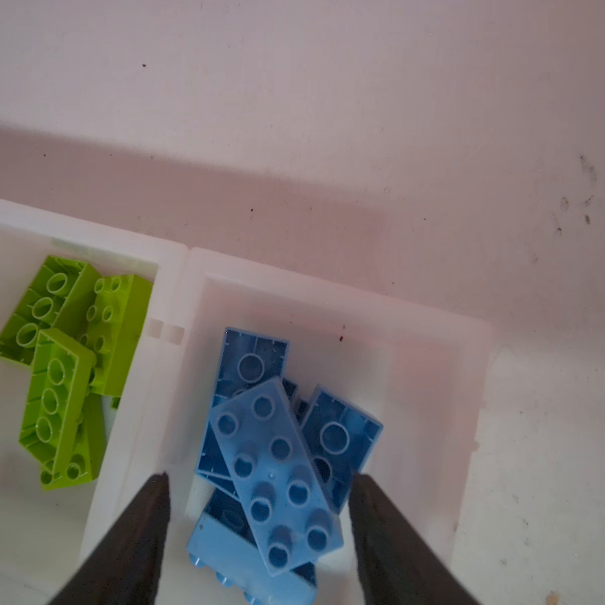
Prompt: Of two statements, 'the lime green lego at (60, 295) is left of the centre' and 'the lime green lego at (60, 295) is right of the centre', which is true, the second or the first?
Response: the first

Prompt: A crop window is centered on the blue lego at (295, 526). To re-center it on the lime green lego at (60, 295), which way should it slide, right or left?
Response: left

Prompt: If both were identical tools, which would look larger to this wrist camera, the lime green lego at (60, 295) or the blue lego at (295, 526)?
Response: the blue lego

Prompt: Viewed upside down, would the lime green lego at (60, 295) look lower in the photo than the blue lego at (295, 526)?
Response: yes

